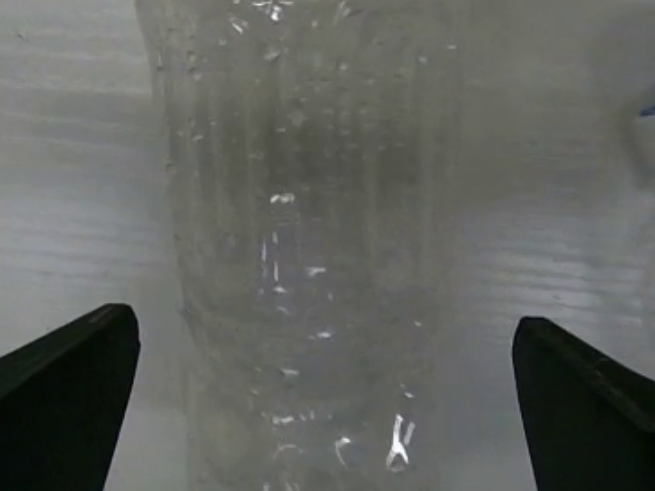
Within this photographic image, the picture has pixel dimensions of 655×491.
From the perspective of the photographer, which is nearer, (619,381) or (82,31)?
(619,381)

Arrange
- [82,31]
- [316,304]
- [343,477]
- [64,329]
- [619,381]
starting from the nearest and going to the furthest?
[619,381] → [64,329] → [82,31] → [316,304] → [343,477]

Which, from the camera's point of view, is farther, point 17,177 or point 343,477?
point 343,477

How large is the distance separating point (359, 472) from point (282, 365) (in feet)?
0.14

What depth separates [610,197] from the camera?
18.4cm

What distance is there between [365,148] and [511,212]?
0.04 m

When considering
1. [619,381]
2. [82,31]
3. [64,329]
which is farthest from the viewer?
[82,31]

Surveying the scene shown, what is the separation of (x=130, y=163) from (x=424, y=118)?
7.4 cm

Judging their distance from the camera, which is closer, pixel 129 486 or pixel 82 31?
pixel 82 31

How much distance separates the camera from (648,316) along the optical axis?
0.20 metres

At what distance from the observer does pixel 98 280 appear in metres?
0.19

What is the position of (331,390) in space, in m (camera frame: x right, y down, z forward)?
(0.001, 0.041, 0.199)

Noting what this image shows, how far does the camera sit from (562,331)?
0.420ft

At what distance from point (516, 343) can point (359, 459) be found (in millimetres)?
82

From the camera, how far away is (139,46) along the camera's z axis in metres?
0.17

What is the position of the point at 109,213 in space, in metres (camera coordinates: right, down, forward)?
(-0.056, -0.008, 0.184)

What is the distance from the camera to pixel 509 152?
179mm

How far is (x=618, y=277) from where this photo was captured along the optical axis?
7.58 inches

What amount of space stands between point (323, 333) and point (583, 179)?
7.9 centimetres

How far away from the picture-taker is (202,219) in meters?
0.18

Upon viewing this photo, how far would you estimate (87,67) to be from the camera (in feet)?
0.56

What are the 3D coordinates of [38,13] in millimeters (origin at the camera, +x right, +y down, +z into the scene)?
(-67, -54, 165)

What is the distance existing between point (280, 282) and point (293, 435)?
4.8 centimetres
